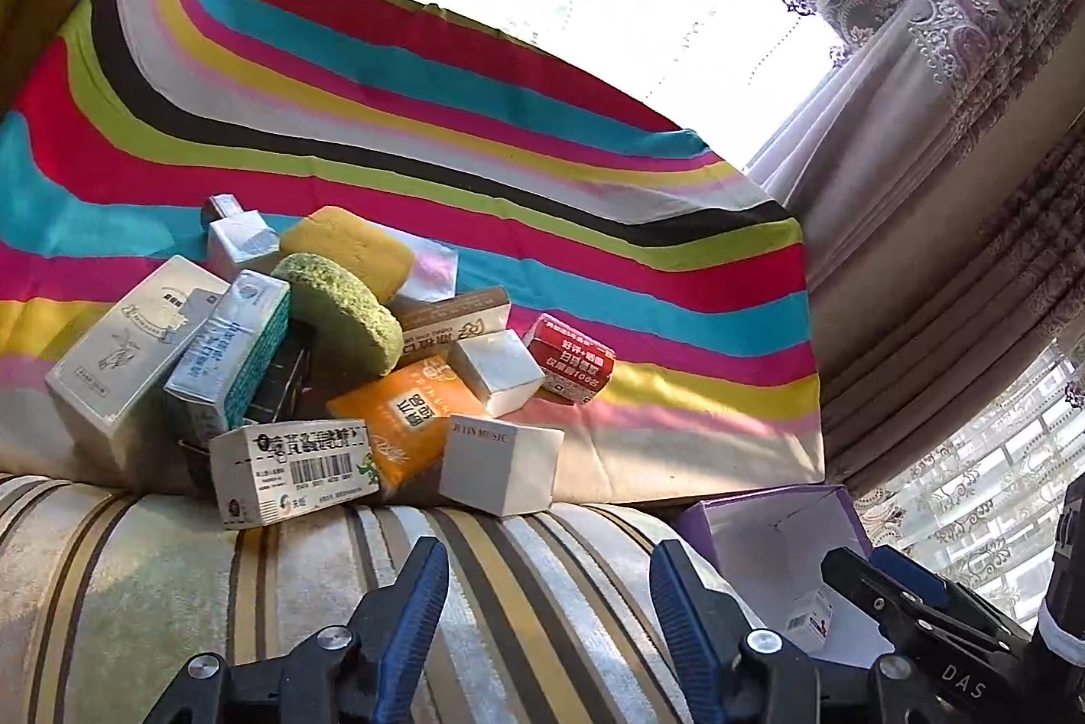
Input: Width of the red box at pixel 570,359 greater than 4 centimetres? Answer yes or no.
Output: yes
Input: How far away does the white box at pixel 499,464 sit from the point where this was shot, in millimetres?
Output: 202 millimetres.
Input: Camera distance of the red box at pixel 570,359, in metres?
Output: Roughly 0.289 metres from the viewpoint.
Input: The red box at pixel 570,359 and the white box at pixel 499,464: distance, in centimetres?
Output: Best guess: 11.0 centimetres.
